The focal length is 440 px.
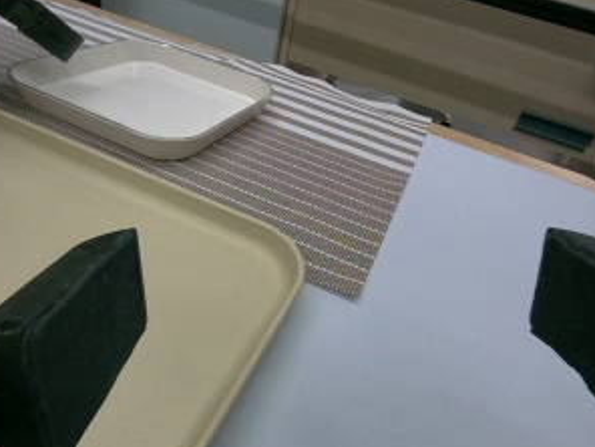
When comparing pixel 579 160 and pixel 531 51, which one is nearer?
pixel 531 51

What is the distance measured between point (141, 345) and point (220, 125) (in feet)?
0.56

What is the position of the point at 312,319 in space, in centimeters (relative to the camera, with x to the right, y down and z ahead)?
(0.7, 4.2, 19.5)

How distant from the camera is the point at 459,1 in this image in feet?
3.97

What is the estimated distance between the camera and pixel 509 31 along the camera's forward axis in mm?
1198

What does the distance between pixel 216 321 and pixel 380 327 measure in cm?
7.4

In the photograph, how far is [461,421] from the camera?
168mm

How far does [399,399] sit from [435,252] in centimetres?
10.7

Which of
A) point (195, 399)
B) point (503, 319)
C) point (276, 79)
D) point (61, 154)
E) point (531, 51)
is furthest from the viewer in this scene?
point (531, 51)

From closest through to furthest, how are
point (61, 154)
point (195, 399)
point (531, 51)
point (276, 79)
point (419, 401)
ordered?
point (195, 399)
point (419, 401)
point (61, 154)
point (276, 79)
point (531, 51)

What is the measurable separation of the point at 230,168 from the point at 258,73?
0.19 meters

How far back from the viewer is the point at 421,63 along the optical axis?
1.34m

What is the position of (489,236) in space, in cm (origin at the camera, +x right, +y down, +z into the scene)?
(12.4, 0.8, 28.2)

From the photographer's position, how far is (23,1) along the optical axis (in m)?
0.26

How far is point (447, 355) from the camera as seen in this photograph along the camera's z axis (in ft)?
0.64

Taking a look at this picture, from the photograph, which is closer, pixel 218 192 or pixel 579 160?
pixel 218 192

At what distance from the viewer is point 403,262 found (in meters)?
0.24

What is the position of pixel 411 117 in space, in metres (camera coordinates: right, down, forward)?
(0.114, -0.106, 0.438)

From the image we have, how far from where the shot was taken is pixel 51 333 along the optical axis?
63 mm

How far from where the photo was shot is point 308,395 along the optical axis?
16.5 cm

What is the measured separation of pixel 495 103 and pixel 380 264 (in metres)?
1.27

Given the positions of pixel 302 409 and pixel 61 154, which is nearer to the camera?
pixel 302 409

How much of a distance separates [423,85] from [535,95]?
0.32 m
